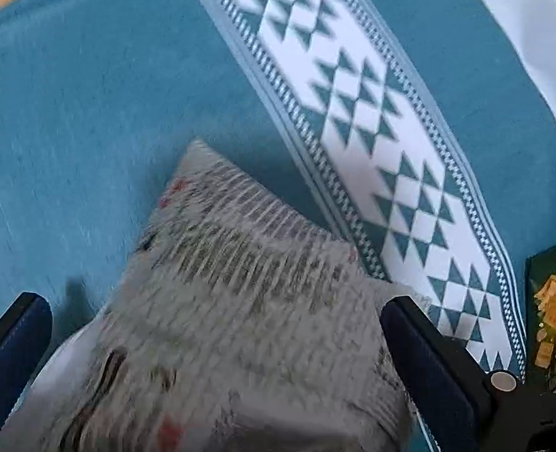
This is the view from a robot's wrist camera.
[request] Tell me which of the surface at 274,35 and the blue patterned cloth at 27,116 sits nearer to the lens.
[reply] the blue patterned cloth at 27,116
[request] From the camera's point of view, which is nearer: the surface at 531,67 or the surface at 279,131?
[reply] the surface at 279,131
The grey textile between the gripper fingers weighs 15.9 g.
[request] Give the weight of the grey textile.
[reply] 15.9 g
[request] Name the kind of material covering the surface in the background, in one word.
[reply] Cloth
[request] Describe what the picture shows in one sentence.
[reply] A crumpled grey textile with some reddish spots sits between two dark gripper fingers above a blue cloth with a white diamond-patterned band.
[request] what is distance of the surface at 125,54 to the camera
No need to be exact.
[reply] 132 mm
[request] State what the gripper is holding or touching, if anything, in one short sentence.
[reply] The gripper appears to be holding a crumpled grey knitted or woven cloth.
